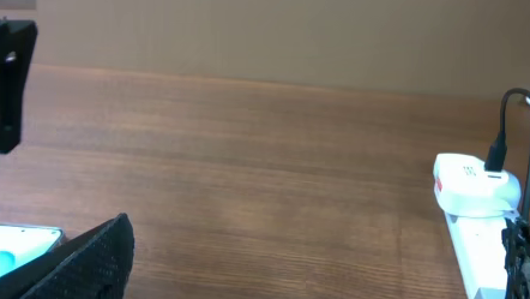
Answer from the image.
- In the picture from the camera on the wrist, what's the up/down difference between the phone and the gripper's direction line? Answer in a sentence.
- In the wrist view, the vertical jog that puts the tool tip in line with the phone is 162 mm down.
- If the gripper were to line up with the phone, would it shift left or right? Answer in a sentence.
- To reach the phone, the hand has to go left.
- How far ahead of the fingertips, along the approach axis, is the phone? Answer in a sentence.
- Looking down the gripper's axis, the fingertips are behind the phone by 153 mm.
